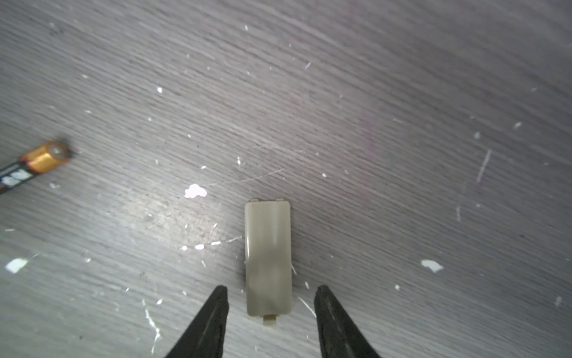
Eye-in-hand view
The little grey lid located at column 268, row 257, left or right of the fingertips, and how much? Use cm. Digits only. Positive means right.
-0.1
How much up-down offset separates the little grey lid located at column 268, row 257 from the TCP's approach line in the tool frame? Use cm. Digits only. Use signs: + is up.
0.7
